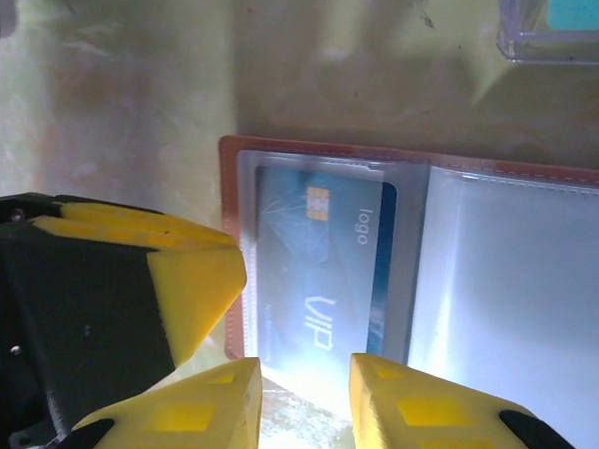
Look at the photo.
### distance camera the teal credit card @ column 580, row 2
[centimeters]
8.1 centimeters

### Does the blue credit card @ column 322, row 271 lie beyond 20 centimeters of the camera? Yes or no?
No

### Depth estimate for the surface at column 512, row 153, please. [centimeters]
10.4 centimeters

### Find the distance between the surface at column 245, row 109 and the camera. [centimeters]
15.2 centimeters

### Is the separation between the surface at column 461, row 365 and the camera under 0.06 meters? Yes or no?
No

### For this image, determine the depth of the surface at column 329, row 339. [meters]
0.139 meters

